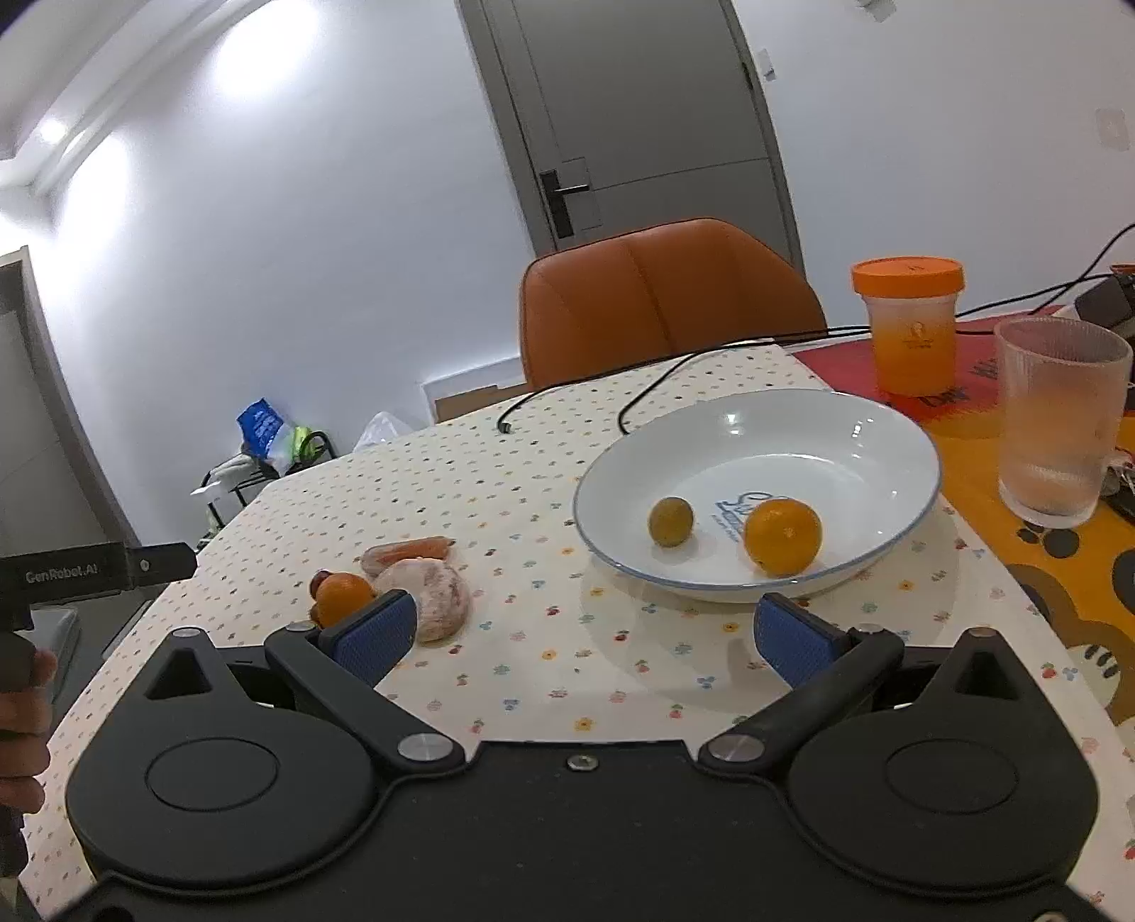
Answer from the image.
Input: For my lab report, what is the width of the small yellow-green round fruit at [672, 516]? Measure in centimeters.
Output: Edge to edge, the small yellow-green round fruit at [672, 516] spans 2.5 cm.
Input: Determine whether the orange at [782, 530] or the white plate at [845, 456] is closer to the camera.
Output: Looking at the orange at [782, 530] and the white plate at [845, 456], the camera sits closer to the orange.
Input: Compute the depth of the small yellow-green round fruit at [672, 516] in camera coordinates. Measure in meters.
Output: The depth of the small yellow-green round fruit at [672, 516] is 0.291 m.
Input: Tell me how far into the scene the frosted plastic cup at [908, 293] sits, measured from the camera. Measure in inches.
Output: In camera coordinates, the frosted plastic cup at [908, 293] has a depth of 13.5 in.
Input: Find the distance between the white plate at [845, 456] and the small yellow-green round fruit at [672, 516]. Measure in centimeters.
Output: Straight-line distance, the white plate at [845, 456] to the small yellow-green round fruit at [672, 516]: 12.6 cm.
